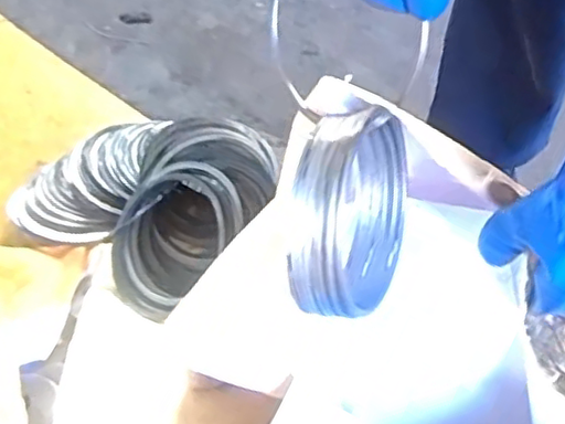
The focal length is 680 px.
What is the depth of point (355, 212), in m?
0.468
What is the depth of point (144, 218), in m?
0.846
